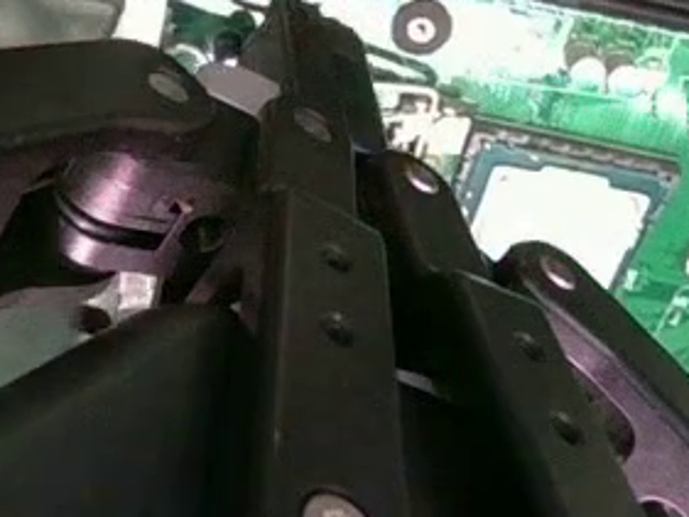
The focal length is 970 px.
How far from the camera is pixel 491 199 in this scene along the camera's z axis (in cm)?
20.6

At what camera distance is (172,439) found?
0.075m

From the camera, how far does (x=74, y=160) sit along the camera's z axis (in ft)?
0.327

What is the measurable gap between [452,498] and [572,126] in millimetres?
130

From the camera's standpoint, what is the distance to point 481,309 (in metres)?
0.102

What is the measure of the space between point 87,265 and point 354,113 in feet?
0.156

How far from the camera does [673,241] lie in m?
0.219

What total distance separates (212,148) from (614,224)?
11.7 centimetres

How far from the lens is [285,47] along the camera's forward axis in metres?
0.145

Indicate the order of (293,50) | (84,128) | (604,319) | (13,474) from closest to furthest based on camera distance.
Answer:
(13,474) → (84,128) → (604,319) → (293,50)

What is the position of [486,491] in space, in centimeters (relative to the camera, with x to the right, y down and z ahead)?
(1.2, 1.9, 8.7)

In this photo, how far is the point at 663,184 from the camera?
20.5cm

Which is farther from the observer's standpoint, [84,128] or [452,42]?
[452,42]

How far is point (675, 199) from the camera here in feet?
0.696

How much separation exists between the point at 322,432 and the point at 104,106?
0.046m

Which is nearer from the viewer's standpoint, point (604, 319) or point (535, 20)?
point (604, 319)

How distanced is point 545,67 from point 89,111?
118 millimetres

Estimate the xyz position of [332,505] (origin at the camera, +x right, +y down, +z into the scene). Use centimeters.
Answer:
(-0.1, 1.6, 6.8)

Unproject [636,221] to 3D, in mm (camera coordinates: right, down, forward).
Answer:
(60, -8, 209)

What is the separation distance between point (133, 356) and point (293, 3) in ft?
0.303

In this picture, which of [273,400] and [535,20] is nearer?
[273,400]

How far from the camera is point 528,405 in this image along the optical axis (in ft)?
0.296

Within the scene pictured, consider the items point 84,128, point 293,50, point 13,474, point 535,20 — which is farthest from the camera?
point 535,20
